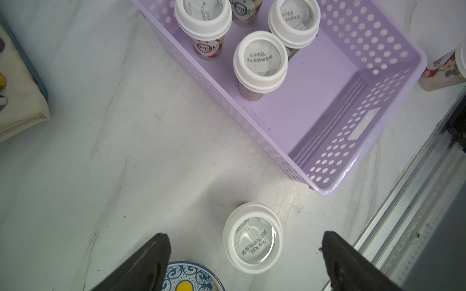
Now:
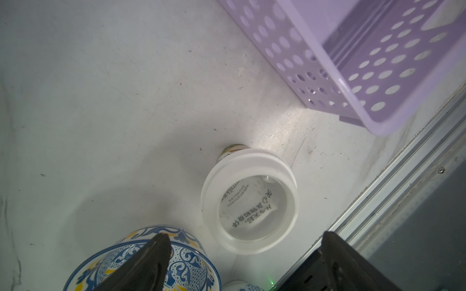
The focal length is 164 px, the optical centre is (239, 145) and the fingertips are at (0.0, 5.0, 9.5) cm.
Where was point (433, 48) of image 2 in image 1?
[349, 150]
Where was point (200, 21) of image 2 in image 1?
[228, 133]
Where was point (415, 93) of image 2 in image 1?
[341, 173]
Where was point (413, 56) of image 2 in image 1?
[342, 154]
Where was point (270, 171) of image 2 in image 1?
[265, 215]
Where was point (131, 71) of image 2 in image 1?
[189, 157]
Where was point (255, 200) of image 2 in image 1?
[255, 236]
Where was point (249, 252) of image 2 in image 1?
[253, 271]
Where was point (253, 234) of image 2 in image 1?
[255, 261]
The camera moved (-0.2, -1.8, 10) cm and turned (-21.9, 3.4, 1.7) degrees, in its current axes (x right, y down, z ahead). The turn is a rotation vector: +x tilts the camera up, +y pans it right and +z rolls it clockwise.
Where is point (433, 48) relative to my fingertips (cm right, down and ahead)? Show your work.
In image 1: (349, 150)
Lens distortion: small
With the camera's turn undone = (349, 150) rotated by (21.9, -3.4, -1.7) degrees = (341, 83)
Shift in x = 341 - 433 = -92 px
Pixels from centre = 341 - 239 = 102 px
Depth = (focal length × move right - pixels from centre × move ahead) / shift = (164 × (-0.2) - 102 × 10) / (-92) = (-32.8 - 1020) / (-92) = -1052.8 / (-92) = 11.4 cm
Right of the camera ≈ 13.5 cm
Down from the camera ≈ -6.5 cm
From the fingertips = (right, down, depth) - fingertips = (13.5, -6.5, 11.4) - (0.0, 5.0, 9.5) = (13.5, -11.5, 1.9) cm
Between the fingers? no
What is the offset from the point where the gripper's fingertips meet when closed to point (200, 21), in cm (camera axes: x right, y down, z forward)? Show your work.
In image 1: (228, 133)
Lens distortion: small, but non-square pixels can throw off triangulation
Estimated depth ≈ 13.8 cm
Right of the camera ≈ -3.4 cm
Down from the camera ≈ -9.8 cm
From the fingertips = (right, down, depth) - fingertips = (-3.4, -9.8, 13.8) - (0.0, 5.0, 9.5) = (-3.4, -14.8, 4.3) cm
Between the fingers? no
